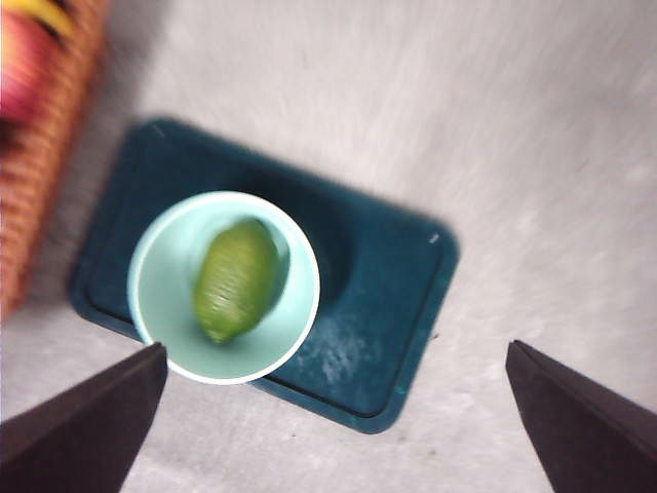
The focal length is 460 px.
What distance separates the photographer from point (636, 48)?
0.353m

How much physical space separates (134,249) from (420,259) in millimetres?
214

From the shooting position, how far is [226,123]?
1.165ft

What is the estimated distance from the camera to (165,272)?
30.5cm

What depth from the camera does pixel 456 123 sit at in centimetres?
35.3

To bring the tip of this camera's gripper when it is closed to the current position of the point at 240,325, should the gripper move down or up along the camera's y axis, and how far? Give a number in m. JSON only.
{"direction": "down", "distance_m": 0.023}

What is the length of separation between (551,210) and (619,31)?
14.7 centimetres

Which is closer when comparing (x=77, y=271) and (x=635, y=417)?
(x=635, y=417)

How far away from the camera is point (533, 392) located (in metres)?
0.107

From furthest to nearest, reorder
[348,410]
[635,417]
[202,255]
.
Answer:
1. [348,410]
2. [202,255]
3. [635,417]

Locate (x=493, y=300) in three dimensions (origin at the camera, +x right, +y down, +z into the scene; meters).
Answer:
(0.117, 0.041, 0.347)

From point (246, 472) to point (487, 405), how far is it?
0.604 ft

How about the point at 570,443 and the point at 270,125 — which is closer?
the point at 570,443

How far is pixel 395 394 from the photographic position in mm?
337

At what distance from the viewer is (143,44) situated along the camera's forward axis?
0.358m

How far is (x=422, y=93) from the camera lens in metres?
0.354

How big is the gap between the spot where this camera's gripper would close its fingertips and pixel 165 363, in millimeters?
47

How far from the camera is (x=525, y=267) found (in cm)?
34.7

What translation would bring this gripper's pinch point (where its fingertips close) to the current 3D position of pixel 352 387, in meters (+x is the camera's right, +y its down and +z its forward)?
(0.011, 0.076, 0.218)

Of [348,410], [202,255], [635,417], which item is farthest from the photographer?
[348,410]

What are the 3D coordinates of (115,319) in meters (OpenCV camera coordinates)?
(-0.165, 0.056, 0.347)

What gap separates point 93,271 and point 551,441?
0.338 metres

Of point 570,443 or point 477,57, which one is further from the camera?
point 477,57

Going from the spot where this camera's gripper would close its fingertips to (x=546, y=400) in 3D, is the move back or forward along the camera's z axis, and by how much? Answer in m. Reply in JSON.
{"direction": "back", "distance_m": 0.022}

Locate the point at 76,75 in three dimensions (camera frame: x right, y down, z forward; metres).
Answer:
(-0.167, -0.109, 0.298)

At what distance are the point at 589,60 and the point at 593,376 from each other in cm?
23.8

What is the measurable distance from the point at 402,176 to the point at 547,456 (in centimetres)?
26.8
